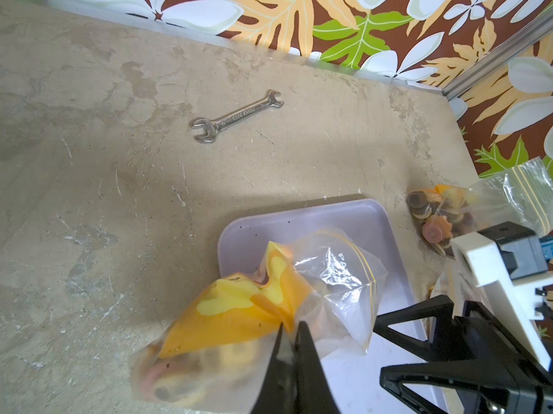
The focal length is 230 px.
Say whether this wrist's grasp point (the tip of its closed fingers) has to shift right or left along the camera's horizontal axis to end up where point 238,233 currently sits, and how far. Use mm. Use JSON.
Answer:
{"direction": "left", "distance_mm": 50}

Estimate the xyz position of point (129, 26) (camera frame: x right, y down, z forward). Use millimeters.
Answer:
(-181, -211, 301)

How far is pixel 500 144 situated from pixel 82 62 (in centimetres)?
83.3

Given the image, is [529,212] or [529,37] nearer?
[529,212]

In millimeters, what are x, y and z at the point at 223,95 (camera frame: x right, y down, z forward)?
(-71, -144, 324)

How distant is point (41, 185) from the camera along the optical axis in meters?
0.224

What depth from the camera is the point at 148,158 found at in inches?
10.42

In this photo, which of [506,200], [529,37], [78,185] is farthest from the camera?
[529,37]

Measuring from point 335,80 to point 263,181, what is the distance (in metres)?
0.257

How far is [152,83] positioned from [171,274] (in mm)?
213

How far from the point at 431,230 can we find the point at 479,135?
41.8cm

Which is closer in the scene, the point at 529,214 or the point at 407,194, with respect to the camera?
the point at 529,214

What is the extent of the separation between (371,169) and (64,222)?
1.323ft

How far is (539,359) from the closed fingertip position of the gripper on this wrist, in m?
0.182

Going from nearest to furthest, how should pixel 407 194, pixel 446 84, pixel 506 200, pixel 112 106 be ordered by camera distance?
pixel 112 106
pixel 506 200
pixel 407 194
pixel 446 84

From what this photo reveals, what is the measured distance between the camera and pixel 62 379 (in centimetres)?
19.5

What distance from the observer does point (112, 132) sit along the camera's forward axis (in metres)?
0.258

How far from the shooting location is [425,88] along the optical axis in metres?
0.586

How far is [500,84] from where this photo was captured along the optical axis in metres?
0.541

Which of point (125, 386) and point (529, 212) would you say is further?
point (529, 212)

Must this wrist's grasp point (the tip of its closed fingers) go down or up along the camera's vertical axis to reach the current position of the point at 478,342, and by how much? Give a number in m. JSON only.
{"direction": "down", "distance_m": 0.050}

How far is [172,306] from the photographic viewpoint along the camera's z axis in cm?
23.4

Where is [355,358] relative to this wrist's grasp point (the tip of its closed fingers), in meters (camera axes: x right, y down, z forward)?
(0.093, 0.129, 0.190)

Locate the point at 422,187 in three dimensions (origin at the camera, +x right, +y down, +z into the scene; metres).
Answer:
(0.290, -0.037, 0.441)

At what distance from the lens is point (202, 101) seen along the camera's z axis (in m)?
0.309

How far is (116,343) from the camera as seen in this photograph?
0.212 meters

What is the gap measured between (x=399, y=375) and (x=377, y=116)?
417mm
